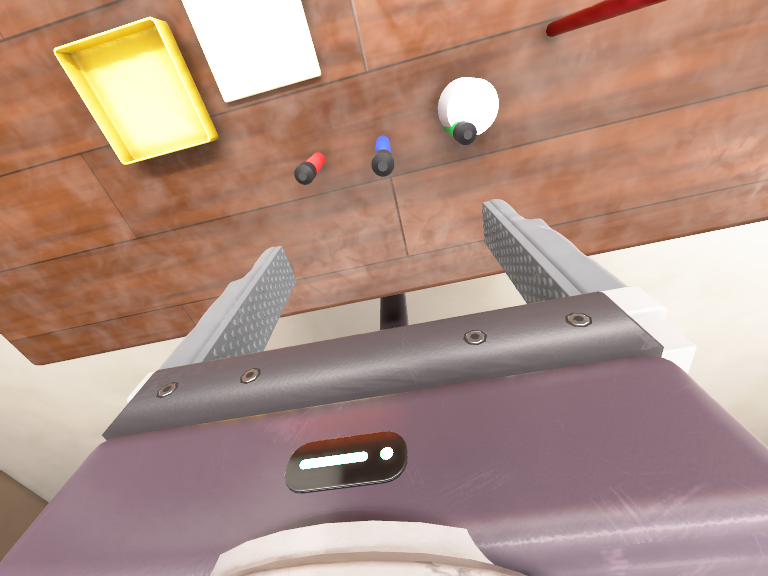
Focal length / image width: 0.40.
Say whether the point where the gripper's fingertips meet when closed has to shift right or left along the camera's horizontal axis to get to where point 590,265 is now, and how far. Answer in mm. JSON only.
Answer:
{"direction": "right", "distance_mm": 63}

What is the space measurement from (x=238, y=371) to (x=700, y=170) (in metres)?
0.705

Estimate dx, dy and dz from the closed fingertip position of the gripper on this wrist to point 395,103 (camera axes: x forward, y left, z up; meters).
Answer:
(0.274, -0.016, 0.233)

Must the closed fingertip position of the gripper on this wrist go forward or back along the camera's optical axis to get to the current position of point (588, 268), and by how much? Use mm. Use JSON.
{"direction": "back", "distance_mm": 86}

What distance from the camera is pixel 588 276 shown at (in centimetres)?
9.5

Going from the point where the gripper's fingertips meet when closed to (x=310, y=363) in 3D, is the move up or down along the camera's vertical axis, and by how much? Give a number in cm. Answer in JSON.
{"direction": "down", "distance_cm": 4.1}

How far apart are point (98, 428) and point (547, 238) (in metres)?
2.962

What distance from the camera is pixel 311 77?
1.430ft

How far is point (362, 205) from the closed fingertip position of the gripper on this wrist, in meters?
0.367

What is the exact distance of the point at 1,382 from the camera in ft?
6.339

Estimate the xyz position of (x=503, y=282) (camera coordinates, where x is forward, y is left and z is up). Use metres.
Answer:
(1.591, -0.580, 0.027)

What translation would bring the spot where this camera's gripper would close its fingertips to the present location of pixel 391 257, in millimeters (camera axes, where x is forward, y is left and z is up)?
(396, -14, 29)

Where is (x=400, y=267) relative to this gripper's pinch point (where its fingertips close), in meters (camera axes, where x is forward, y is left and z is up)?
(0.407, -0.030, 0.012)

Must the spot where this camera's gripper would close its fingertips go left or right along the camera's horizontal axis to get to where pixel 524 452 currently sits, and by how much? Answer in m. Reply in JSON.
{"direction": "right", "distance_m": 0.020}

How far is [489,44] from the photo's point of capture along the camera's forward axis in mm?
424

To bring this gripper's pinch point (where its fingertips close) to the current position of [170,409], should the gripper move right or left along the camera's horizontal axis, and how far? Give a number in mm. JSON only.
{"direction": "left", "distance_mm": 46}

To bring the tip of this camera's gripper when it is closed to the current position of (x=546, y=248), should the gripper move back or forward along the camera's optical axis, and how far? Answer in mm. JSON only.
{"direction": "back", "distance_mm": 70}

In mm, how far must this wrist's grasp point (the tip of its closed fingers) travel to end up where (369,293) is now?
437

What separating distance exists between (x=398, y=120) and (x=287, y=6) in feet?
0.609

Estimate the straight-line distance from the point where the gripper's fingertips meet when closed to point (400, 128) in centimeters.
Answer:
35.7
